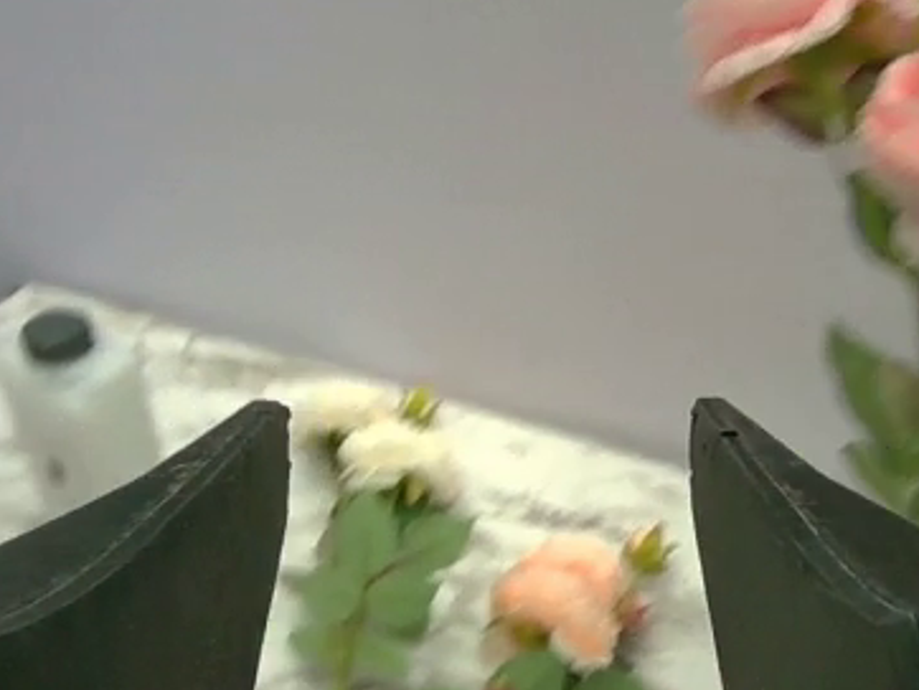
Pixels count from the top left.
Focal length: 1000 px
Operator: After a pan to centre the black cap seen at (54, 336) that stops halfway, on which side of centre does the black cap seen at (54, 336) remain, left or right?
Robot: left
Operator: To slide the black cap seen at (54, 336) toward the centre of the photo, which side of it should you push on, right or left?
Robot: left
